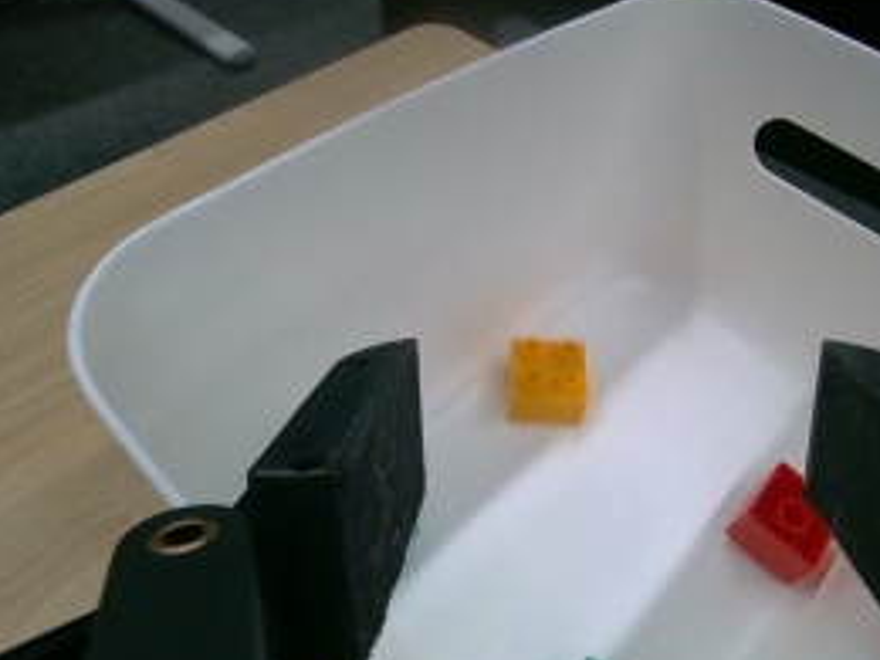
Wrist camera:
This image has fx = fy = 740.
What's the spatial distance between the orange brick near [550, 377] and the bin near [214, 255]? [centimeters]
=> 15.6
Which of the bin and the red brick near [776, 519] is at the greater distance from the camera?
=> red brick
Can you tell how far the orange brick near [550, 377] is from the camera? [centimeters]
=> 30.5
